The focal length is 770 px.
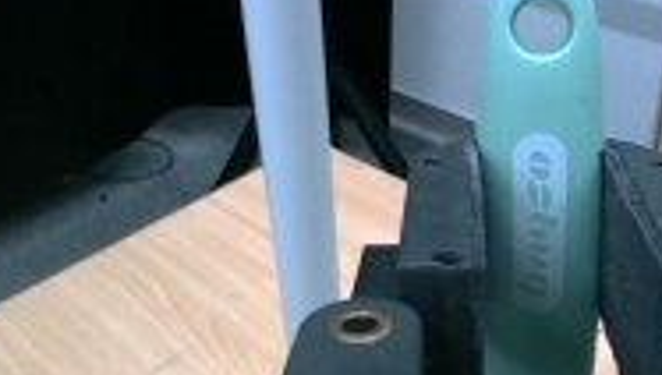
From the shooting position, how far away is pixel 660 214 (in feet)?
0.261

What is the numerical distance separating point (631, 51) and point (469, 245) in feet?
5.057

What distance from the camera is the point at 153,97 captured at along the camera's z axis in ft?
6.074

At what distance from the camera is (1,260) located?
1666 millimetres

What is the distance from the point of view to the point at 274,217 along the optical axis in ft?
0.760

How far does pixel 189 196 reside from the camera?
5.928 ft

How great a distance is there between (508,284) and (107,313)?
55.0 cm

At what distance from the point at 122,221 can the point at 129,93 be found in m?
0.283

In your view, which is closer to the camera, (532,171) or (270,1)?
(532,171)

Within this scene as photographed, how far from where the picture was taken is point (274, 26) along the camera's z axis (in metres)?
0.196

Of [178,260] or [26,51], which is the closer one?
[178,260]

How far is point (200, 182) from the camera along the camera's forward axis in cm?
185.0

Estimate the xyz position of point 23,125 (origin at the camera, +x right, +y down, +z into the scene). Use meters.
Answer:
(-0.593, -0.125, 1.645)

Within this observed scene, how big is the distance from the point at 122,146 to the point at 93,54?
24.2 cm

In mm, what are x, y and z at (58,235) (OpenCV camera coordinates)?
(-548, 96, 1721)

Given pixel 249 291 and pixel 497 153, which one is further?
pixel 249 291

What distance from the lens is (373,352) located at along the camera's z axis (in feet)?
0.221
